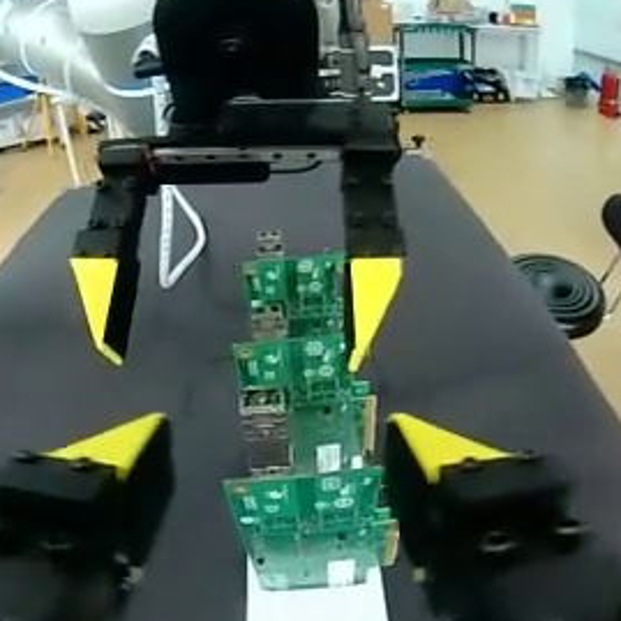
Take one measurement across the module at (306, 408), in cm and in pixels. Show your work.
True span ≈ 7.1 cm
Edges: (240, 420), (372, 398)
Span in the image = √((372 - 240)² + (420 - 398)²) = 134 px
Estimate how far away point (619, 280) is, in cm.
159.4
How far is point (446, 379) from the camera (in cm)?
38.4
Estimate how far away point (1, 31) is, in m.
0.475
